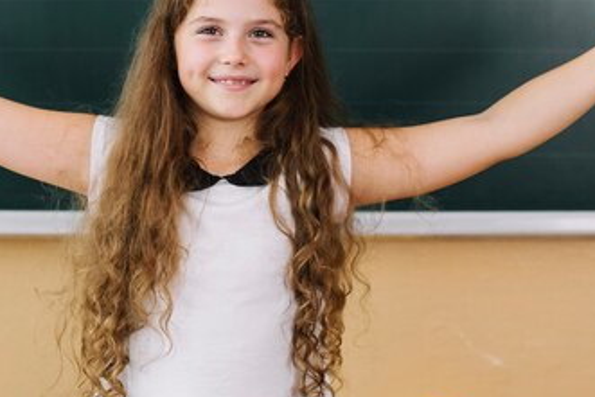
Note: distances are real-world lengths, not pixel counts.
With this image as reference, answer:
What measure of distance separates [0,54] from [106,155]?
58cm

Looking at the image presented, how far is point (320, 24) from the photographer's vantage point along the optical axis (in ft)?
6.45

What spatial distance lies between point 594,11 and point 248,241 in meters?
0.93

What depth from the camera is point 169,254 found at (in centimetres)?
140

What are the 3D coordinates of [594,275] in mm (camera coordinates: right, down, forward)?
(562, 145, 2129)

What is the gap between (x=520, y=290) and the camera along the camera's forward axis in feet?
6.97

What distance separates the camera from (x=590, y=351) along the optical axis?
2154 mm

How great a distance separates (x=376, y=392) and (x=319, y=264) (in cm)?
78

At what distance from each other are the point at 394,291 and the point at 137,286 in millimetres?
803

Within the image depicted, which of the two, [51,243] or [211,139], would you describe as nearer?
[211,139]

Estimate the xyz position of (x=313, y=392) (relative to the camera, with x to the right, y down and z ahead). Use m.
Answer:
(0.02, 0.26, 1.46)

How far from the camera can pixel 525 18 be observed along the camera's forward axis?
6.54ft

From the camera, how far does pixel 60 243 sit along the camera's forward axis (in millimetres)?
2020

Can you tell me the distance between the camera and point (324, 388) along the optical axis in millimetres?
1482

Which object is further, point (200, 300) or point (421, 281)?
point (421, 281)

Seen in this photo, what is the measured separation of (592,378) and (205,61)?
3.79 feet

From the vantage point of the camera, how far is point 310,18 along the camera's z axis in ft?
4.84

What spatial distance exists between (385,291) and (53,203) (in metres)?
0.65

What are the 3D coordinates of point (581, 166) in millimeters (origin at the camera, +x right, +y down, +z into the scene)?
(520, -61, 2043)

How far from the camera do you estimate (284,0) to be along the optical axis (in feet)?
4.66
